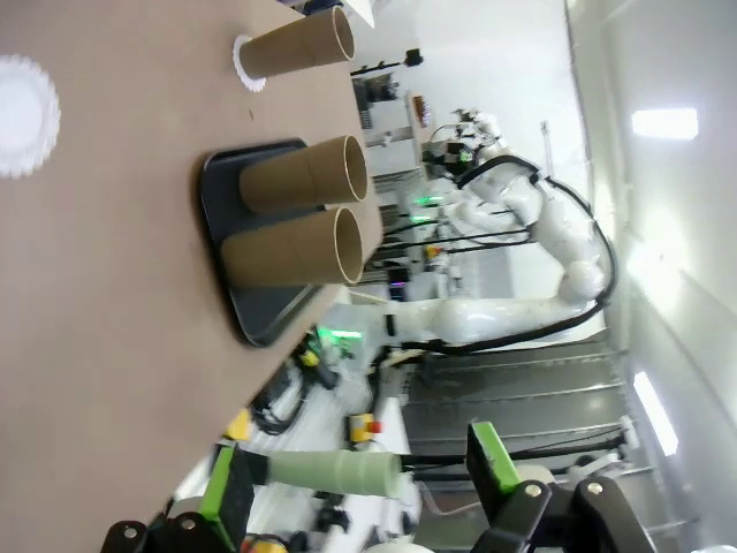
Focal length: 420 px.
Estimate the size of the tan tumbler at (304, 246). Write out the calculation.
True size ≈ 16.4 cm
Edge pixels: (221, 249), (360, 245)
Size in the image = √((360 − 221)² + (249 − 245)²) = 139 px
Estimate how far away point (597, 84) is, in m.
3.374
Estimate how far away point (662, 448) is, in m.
2.658
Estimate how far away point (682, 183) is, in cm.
240.9
